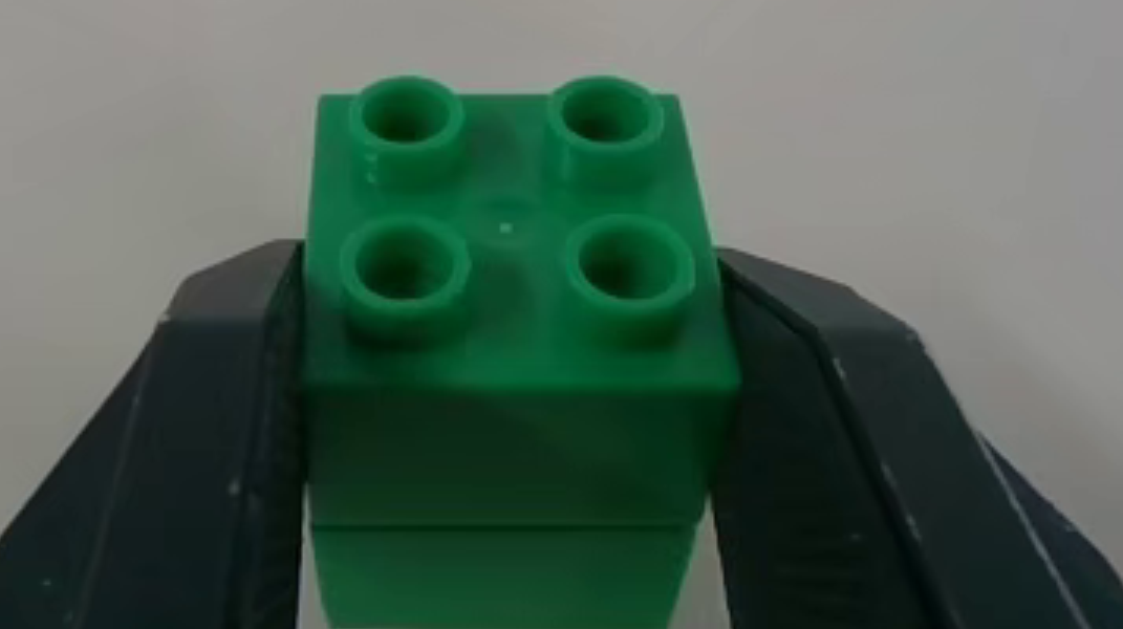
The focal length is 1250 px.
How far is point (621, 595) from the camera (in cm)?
9.9
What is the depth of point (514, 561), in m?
0.104
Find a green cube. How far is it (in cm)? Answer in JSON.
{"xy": [508, 347], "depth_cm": 8.7}
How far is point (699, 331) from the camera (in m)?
0.088
